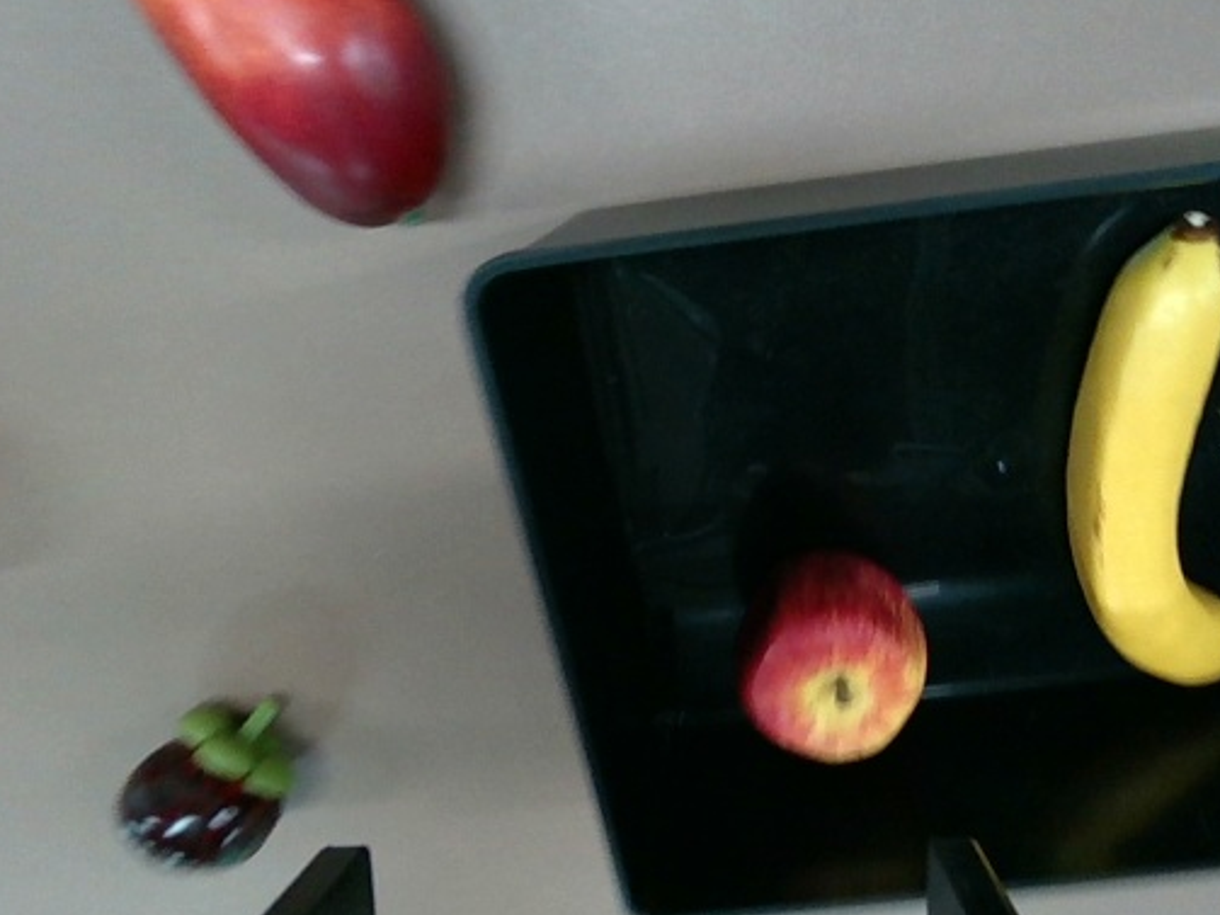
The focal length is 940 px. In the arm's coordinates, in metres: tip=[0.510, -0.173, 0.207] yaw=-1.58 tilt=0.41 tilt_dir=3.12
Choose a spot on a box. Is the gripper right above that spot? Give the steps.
Box: at (748, 377)
Where the gripper would land: (687, 407)
Offset right in the image ≈ 0.023 m
Offset up in the image ≈ 0.011 m
Image right, in the arm's axes = (cos(yaw), sin(yaw)) = (cos(-1.58), sin(-1.58)) = (-0.009, -1.000)
Image up, in the arm's axes = (-sin(yaw), cos(yaw)) = (1.000, -0.009)
Move = offset right · image right + offset up · image up = 0.023 · (-0.009, -1.000) + 0.011 · (1.000, -0.009) = (0.011, -0.023) m
New position = tip + move = (0.510, -0.173) + (0.011, -0.023) = (0.521, -0.196) m
Length of the move = √(0.011² + (-0.023)²) = 0.025 m
Lined up (within 0.02 m)? 0.025 ≥ 0.02, so no
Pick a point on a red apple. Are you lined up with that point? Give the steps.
Red apple: at (835, 654)
Where the gripper would land: (687, 407)
Offset right in the image ≈ 0.051 m
Offset up in the image ≈ -0.066 m
Image right, in the arm's axes = (cos(yaw), sin(yaw)) = (cos(-1.58), sin(-1.58)) = (-0.009, -1.000)
Image up, in the arm's axes = (-sin(yaw), cos(yaw)) = (1.000, -0.009)
Move = offset right · image right + offset up · image up = 0.051 · (-0.009, -1.000) + (-0.066) · (1.000, -0.009) = (-0.066, -0.050) m
New position = tip + move = (0.510, -0.173) + (-0.066, -0.050) = (0.444, -0.223) m
Length of the move = √((-0.066)² + (-0.050)²) = 0.083 m
Lined up (within 0.02 m)? 0.083 ≥ 0.02, so no
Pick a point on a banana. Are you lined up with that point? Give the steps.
Banana: at (1175, 629)
Where the gripper would land: (687, 407)
Offset right in the image ≈ 0.183 m
Offset up in the image ≈ -0.078 m
Image right, in the arm's axes = (cos(yaw), sin(yaw)) = (cos(-1.58), sin(-1.58)) = (-0.009, -1.000)
Image up, in the arm's axes = (-sin(yaw), cos(yaw)) = (1.000, -0.009)
Move = offset right · image right + offset up · image up = 0.183 · (-0.009, -1.000) + (-0.078) · (1.000, -0.009) = (-0.080, -0.182) m
New position = tip + move = (0.510, -0.173) + (-0.080, -0.182) = (0.430, -0.355) m
Length of the move = √((-0.080)² + (-0.182)²) = 0.199 m
Lined up (within 0.02 m)? 0.199 ≥ 0.02, so no
